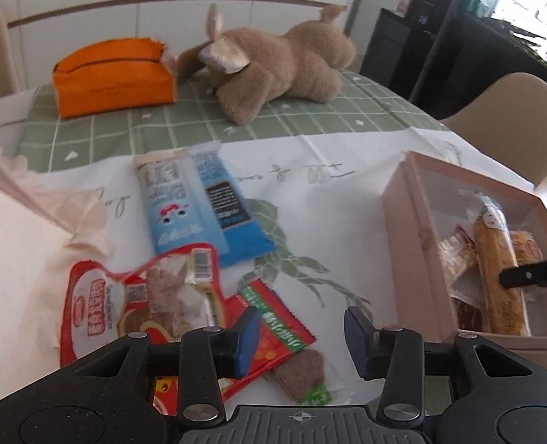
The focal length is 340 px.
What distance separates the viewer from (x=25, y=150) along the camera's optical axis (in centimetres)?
30.7

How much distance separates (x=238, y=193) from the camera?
0.966 ft

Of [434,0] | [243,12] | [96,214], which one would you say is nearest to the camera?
[96,214]

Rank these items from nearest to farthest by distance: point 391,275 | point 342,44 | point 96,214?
point 96,214
point 391,275
point 342,44

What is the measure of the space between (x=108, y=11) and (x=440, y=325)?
119.4cm

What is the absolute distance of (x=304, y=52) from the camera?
0.423 m

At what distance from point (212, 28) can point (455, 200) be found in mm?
347

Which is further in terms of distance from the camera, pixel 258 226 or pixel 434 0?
pixel 434 0

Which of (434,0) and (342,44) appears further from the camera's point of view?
(434,0)

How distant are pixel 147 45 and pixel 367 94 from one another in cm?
37.0

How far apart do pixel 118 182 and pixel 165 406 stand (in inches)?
8.46

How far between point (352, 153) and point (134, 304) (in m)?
0.305

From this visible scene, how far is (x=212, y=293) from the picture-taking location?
0.224 metres

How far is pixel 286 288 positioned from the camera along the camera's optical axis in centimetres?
25.9

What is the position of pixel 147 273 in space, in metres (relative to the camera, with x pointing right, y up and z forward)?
(-0.087, -0.035, 0.222)

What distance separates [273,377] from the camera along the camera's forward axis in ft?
0.685

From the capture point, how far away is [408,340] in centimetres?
8.6

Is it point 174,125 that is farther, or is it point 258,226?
point 174,125

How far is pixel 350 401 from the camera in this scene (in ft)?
0.670

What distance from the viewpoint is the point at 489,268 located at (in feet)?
0.880

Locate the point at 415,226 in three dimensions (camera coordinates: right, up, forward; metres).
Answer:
(0.117, -0.003, 0.264)

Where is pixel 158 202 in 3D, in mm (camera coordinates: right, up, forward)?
(-98, 17, 277)

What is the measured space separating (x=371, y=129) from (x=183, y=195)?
29.6 cm
